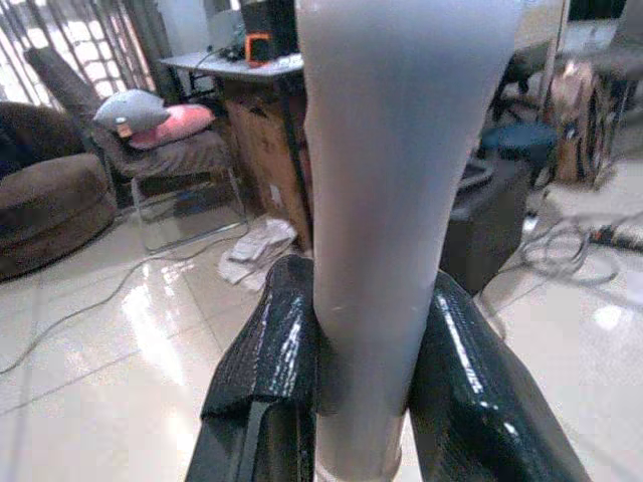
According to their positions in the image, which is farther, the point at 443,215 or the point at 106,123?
the point at 106,123

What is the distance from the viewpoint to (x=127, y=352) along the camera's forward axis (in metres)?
1.19

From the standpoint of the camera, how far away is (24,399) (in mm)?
1094

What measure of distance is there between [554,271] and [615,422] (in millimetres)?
472

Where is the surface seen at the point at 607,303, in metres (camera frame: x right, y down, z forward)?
(0.737, 0.153, 1.063)

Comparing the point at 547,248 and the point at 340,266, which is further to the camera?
the point at 547,248

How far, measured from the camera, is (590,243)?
50.23 inches

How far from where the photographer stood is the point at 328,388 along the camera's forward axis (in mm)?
76

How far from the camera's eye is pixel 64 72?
135.8cm

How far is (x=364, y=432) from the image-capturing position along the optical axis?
0.08 metres

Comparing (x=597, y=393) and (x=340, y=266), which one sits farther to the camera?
(x=597, y=393)

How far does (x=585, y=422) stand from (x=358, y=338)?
990 mm

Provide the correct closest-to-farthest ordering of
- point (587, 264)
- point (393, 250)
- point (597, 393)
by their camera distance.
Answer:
point (393, 250) < point (597, 393) < point (587, 264)

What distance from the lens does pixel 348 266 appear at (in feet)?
0.20

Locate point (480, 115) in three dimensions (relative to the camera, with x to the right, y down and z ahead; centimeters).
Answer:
(2.5, -2.1, 6.6)

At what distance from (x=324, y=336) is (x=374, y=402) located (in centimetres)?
1.8

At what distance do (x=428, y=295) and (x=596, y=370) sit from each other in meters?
1.07

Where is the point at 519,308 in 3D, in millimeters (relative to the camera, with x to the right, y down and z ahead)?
(526, 172, 1098)

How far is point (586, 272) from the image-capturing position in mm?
1173

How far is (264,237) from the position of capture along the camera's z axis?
1.46 metres

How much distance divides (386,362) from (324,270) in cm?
2.0

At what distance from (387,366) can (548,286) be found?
1.25 meters

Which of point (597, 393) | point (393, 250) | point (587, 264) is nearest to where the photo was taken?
point (393, 250)
